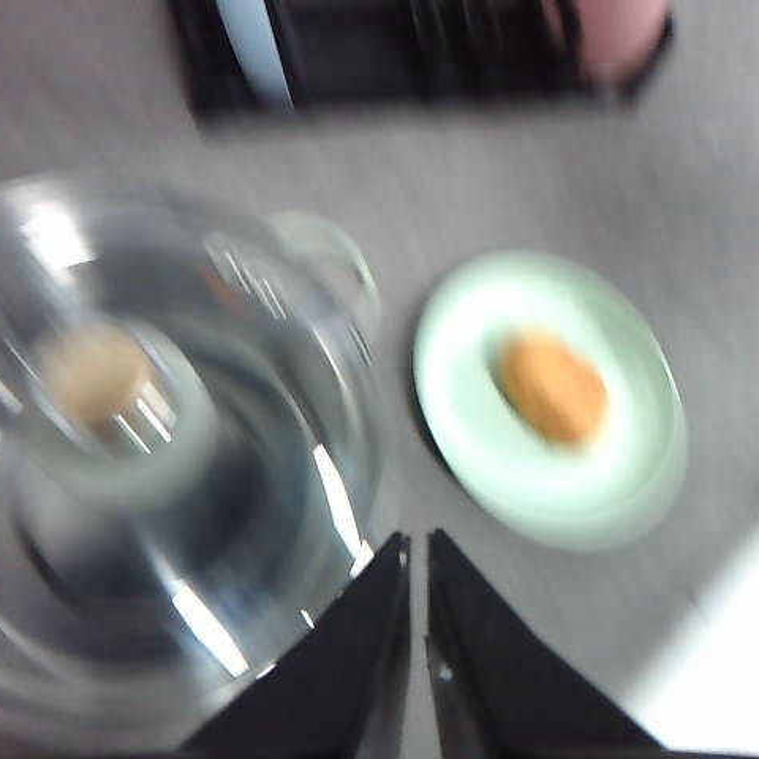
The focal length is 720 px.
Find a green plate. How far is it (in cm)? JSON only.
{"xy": [592, 497], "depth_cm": 51.5}
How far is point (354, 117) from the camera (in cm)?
60.5
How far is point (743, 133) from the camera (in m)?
0.72
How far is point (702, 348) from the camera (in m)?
0.60
